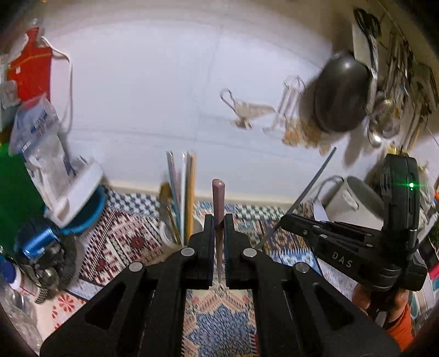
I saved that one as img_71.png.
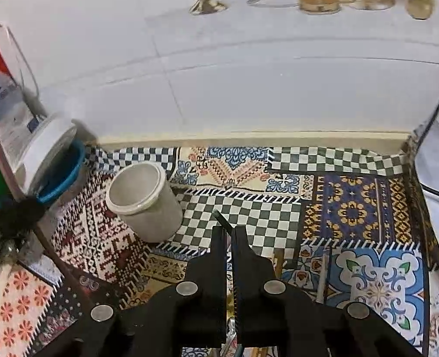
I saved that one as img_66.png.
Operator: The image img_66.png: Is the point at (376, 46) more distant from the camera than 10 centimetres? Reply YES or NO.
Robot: YES
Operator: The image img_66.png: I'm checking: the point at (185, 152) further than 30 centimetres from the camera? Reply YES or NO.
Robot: YES
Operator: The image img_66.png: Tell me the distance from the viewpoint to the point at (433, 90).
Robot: The range from the camera to the point at (433, 90) is 28.9 centimetres.
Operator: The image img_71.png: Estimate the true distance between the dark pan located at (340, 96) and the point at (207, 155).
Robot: A straight line from the dark pan located at (340, 96) to the point at (207, 155) would be 35.3 centimetres long.
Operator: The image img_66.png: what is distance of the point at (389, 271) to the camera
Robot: Seen from the camera, the point at (389, 271) lies at a depth of 27.2 centimetres.
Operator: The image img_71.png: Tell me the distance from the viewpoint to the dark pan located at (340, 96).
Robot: Seen from the camera, the dark pan located at (340, 96) lies at a depth of 27.1 centimetres.
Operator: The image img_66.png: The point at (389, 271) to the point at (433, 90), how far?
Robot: Measured in 3D, the distance from the point at (389, 271) to the point at (433, 90) is 26.8 centimetres.
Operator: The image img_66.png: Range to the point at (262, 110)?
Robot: The distance from the camera to the point at (262, 110) comes out to 41.3 centimetres.
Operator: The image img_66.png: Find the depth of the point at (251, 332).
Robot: The range from the camera to the point at (251, 332) is 6.6 centimetres.
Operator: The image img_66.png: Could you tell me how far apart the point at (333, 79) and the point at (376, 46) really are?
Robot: The distance separating the point at (333, 79) and the point at (376, 46) is roughly 8.2 centimetres.
